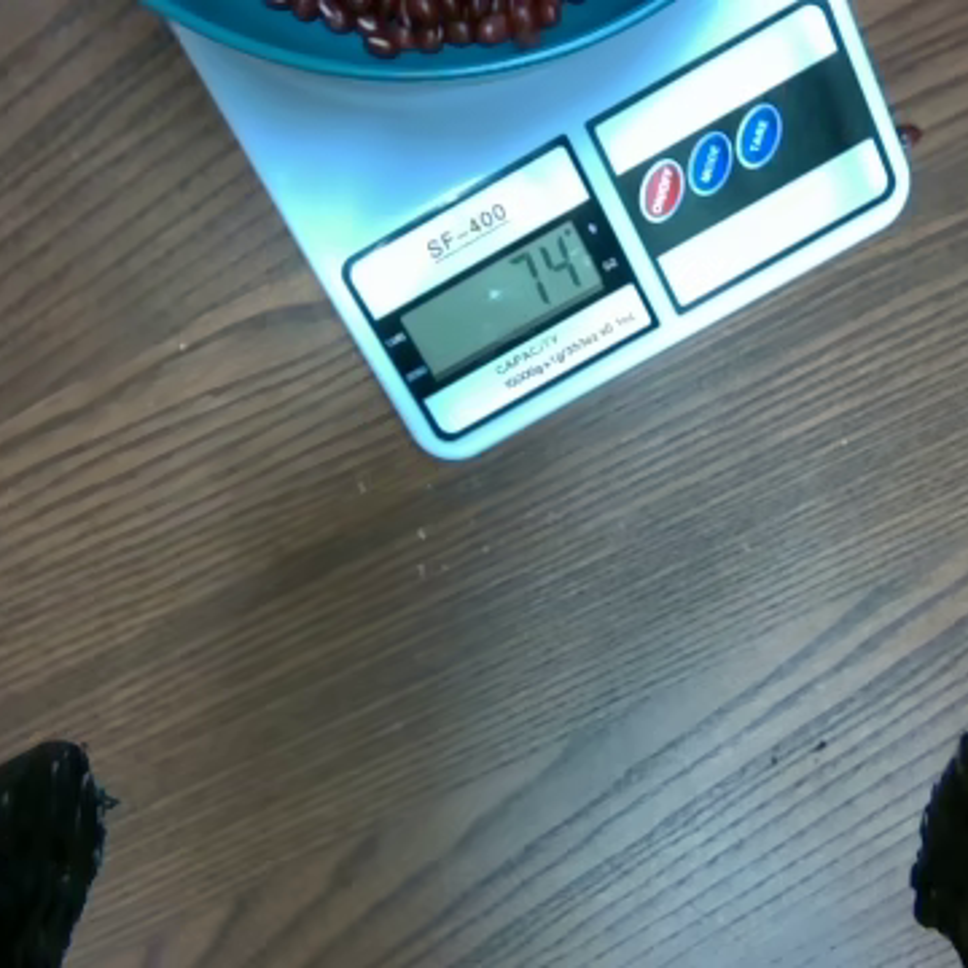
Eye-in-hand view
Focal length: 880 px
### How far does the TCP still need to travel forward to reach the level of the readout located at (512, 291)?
6.4in.

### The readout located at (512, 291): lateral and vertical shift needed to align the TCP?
Left: 0.2in, then up: 0.6in.

